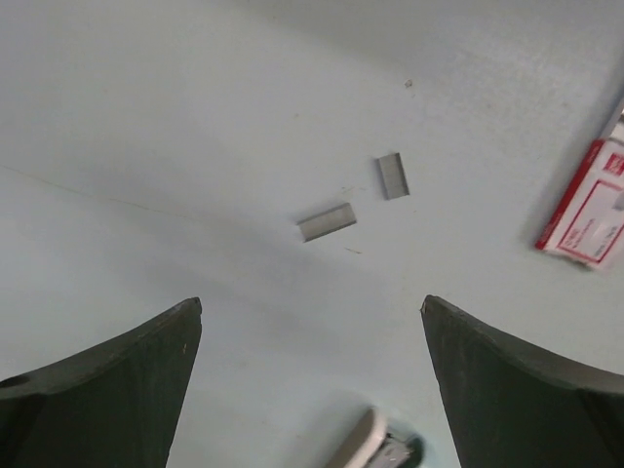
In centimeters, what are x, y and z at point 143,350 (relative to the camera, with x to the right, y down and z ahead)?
(-4.2, 2.8, 9.2)

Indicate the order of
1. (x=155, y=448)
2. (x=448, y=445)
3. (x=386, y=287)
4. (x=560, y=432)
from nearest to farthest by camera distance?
(x=560, y=432), (x=155, y=448), (x=386, y=287), (x=448, y=445)

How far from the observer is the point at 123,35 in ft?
0.759

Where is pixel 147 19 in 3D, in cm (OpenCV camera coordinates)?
(-10.1, -13.1, 22.7)

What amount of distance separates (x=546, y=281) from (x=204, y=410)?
27.0cm

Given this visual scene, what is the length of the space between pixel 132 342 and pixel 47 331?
0.282 meters

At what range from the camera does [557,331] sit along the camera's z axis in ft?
0.804

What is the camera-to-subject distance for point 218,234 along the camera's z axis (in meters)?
0.260

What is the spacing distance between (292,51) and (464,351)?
18.8 centimetres

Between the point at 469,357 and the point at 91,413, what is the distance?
0.091 meters

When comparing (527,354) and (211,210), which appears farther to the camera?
(211,210)

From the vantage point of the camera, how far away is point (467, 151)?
0.222 metres

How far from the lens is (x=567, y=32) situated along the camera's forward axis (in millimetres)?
198

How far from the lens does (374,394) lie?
278 millimetres

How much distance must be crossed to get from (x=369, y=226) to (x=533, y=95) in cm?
11.8

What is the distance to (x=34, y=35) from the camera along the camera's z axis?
9.44 inches

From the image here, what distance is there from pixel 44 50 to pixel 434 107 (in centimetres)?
24.7

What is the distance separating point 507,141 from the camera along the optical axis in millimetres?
217

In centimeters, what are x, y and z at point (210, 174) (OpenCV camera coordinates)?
(-6.9, -4.1, 24.8)

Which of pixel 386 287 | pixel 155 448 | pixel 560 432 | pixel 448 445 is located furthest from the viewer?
pixel 448 445

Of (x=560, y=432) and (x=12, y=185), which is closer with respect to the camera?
(x=560, y=432)

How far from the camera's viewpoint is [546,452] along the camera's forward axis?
72mm

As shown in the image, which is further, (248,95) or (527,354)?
(248,95)
